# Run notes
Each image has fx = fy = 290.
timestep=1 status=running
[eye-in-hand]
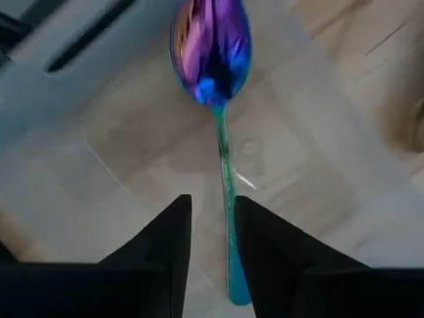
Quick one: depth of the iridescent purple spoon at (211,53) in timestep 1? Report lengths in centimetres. Its depth is about 13.8 centimetres.
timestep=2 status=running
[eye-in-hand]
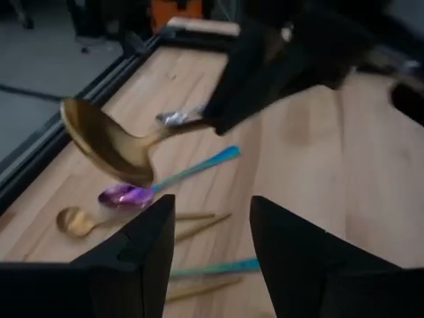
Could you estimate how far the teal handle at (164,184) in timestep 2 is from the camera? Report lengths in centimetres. 36.6 centimetres from the camera.
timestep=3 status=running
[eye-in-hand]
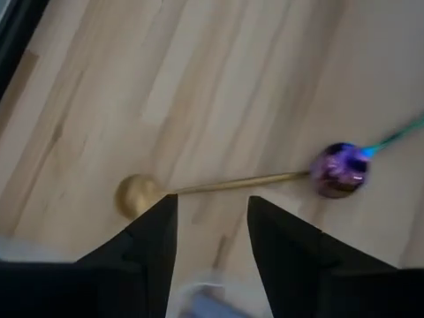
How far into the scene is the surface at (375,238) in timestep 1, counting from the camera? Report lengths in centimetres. The depth is 20.7 centimetres.
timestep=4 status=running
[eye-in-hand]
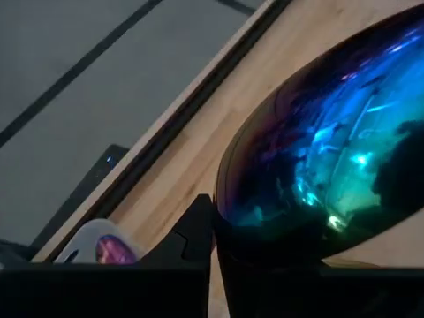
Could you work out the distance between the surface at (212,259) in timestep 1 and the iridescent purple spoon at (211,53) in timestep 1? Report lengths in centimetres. It comes to 13.7 centimetres.
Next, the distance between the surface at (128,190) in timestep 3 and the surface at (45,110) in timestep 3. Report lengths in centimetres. It comes to 11.5 centimetres.
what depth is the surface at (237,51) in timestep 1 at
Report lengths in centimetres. Roughly 13.9 centimetres from the viewpoint.
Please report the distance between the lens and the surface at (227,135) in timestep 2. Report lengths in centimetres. Close to 44.0 centimetres.
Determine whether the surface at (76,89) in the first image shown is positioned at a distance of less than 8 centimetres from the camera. No.
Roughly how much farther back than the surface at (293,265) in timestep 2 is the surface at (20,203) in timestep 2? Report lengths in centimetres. Around 25.6 centimetres deeper.
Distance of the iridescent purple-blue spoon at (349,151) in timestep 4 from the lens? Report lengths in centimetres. 6.2 centimetres.
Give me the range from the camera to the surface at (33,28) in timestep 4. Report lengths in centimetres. 166.9 centimetres from the camera.
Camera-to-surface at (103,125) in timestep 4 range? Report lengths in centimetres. The surface at (103,125) in timestep 4 sits about 140.7 centimetres away.
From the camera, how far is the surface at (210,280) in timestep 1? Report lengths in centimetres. Depth: 20.4 centimetres.
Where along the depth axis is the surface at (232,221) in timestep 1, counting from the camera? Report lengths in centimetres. It's roughly 19.6 centimetres from the lens.
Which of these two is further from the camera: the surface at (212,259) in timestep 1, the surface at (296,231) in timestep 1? Probably the surface at (212,259) in timestep 1.
